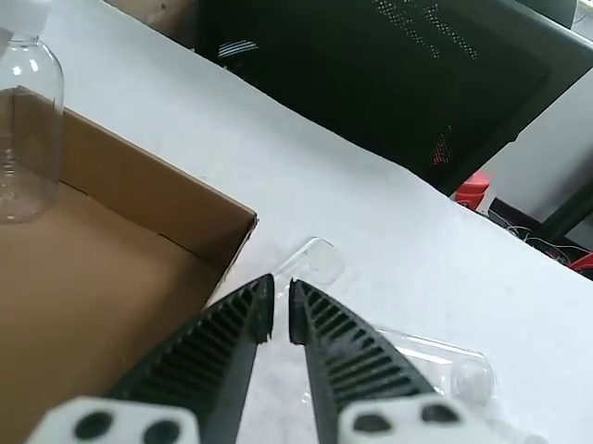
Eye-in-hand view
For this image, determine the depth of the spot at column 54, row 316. About 19.8 cm from the camera.
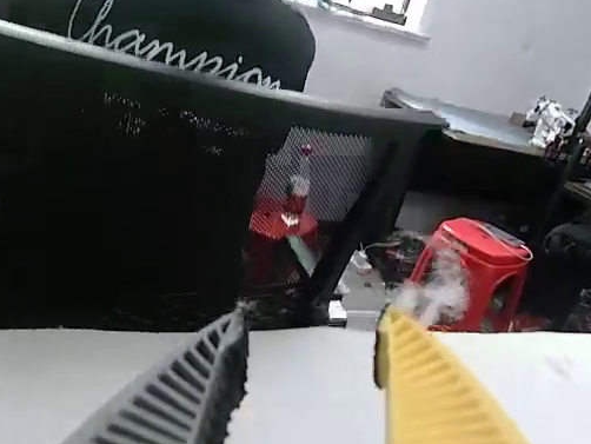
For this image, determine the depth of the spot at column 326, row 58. About 193.9 cm from the camera.
